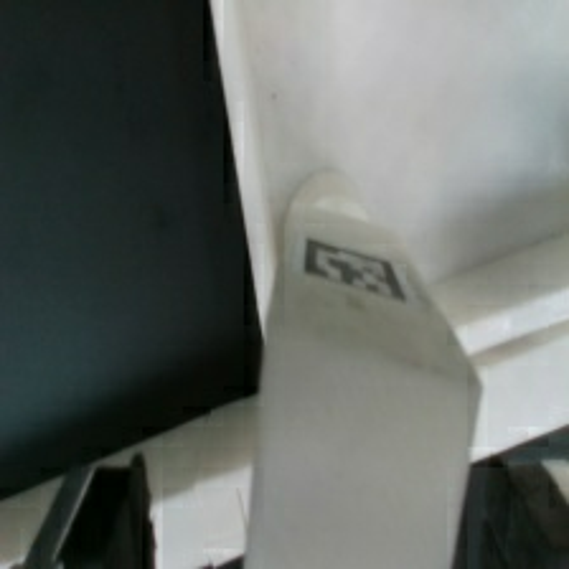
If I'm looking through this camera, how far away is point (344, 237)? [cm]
11.3

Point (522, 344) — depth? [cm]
13.7

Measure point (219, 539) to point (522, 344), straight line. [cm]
11.5

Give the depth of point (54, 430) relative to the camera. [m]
0.176

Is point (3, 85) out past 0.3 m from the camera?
no

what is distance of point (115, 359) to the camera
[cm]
17.0

